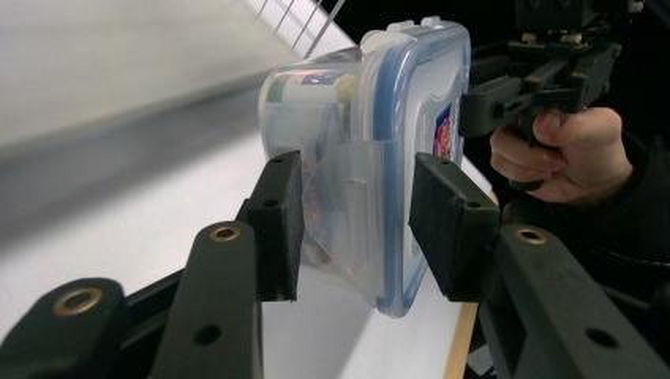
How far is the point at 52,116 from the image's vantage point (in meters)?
0.17

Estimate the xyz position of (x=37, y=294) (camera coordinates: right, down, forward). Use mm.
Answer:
(-125, 44, 143)

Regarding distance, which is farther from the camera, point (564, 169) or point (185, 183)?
point (564, 169)

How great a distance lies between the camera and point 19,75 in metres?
0.18

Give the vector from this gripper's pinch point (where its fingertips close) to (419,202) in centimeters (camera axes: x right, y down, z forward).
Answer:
(1.6, 0.2, -0.6)

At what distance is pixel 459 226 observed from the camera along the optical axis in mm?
80

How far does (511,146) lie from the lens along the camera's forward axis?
0.805 ft

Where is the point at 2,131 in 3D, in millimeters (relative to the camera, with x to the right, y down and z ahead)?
(-152, -27, 156)

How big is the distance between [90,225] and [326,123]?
13.4cm

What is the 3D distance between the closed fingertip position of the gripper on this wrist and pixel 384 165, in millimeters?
12

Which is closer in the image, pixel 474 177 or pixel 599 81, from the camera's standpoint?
pixel 599 81

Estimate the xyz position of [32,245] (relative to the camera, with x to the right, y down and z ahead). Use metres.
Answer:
(-0.134, 0.025, 0.151)

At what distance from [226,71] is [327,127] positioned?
18.9 cm

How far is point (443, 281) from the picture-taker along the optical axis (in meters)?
0.09

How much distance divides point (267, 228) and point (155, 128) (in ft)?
0.59

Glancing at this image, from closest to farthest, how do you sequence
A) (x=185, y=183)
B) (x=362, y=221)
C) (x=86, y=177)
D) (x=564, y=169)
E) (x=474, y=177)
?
(x=362, y=221) < (x=86, y=177) < (x=185, y=183) < (x=564, y=169) < (x=474, y=177)

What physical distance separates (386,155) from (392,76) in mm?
23

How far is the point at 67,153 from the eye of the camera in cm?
18.1

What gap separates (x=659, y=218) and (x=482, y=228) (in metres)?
0.28

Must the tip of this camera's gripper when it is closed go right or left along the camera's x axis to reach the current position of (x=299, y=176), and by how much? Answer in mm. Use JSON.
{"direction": "left", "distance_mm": 22}

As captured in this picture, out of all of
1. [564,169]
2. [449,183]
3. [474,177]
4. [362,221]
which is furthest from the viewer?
[474,177]

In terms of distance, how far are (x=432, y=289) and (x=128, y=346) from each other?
0.865 ft

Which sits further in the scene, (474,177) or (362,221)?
(474,177)

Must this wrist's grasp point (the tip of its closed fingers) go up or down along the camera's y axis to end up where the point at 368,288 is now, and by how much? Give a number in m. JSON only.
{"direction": "down", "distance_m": 0.037}

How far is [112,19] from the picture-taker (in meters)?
0.23

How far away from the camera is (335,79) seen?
0.395 feet

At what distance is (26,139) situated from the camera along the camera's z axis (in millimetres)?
160
